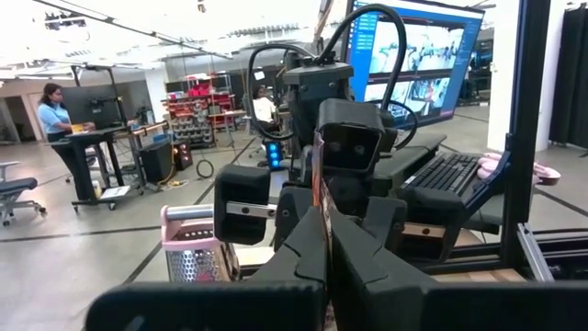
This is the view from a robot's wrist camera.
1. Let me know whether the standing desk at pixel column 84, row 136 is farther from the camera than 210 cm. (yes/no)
Yes
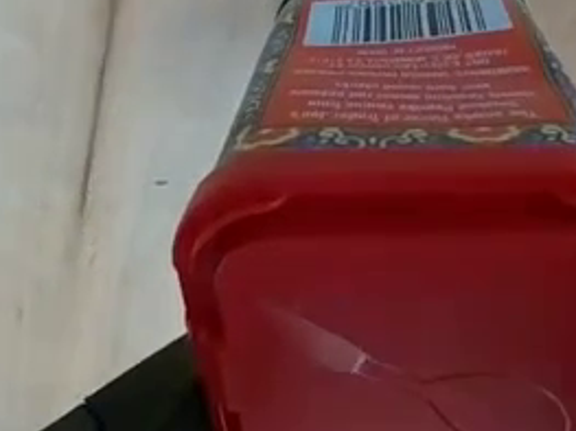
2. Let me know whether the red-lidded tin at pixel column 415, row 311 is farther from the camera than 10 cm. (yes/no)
No
